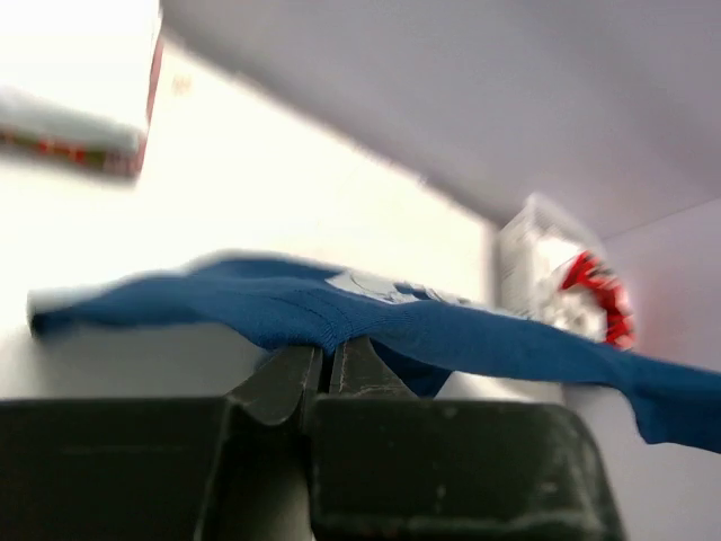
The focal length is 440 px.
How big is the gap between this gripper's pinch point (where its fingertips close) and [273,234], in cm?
47.0

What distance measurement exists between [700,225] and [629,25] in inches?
17.96

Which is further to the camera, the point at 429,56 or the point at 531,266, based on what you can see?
the point at 531,266

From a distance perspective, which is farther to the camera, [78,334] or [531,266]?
[531,266]

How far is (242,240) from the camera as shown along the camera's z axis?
575 mm

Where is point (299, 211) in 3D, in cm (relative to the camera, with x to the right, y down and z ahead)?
(-7.7, -9.2, 64.3)

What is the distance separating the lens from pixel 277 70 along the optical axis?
666 mm

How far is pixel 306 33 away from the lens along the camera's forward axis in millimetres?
607

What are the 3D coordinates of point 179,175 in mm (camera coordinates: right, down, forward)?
(-217, -125, 554)

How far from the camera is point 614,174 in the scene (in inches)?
31.01

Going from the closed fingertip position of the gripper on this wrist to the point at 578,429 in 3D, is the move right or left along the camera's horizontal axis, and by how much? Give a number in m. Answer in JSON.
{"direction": "right", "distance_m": 0.023}

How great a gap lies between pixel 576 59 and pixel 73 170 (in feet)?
2.134

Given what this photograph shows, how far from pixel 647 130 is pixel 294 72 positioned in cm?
56.1

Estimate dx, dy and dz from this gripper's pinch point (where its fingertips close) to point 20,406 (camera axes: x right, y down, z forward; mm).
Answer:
(-21, -6, -115)

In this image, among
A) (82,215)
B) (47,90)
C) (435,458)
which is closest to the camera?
(435,458)

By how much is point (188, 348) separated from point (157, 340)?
3.5 cm

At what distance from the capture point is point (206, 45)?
2.100 feet

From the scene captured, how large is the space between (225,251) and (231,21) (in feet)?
1.056

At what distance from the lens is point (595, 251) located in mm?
945

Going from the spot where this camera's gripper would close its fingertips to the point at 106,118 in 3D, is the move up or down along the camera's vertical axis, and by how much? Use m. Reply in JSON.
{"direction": "up", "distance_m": 0.168}

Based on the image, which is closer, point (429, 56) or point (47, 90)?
point (47, 90)

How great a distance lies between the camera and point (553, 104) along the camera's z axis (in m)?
0.669

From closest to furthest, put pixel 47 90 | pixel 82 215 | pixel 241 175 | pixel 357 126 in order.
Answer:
pixel 47 90 < pixel 82 215 < pixel 241 175 < pixel 357 126

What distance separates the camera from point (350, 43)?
0.615 meters

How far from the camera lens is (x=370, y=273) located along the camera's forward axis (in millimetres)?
683

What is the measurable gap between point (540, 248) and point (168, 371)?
632mm

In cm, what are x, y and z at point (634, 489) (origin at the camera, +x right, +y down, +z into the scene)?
(49.4, 37.5, 76.4)
